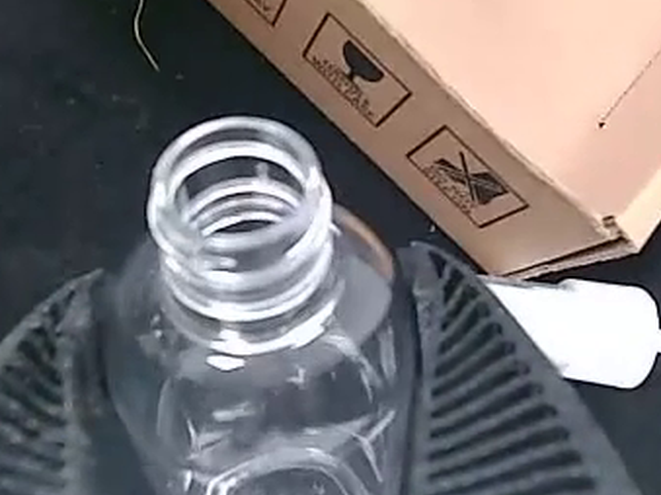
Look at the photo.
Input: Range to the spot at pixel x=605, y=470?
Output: Its depth is about 9.2 centimeters.
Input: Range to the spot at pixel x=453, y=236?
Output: Its depth is about 20.7 centimeters.
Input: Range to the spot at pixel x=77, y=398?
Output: Its depth is about 10.7 centimeters.
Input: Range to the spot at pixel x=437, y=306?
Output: Its depth is about 11.7 centimeters.
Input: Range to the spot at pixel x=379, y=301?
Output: Its depth is about 11.6 centimeters.
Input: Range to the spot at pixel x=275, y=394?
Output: Its depth is about 11.5 centimeters.
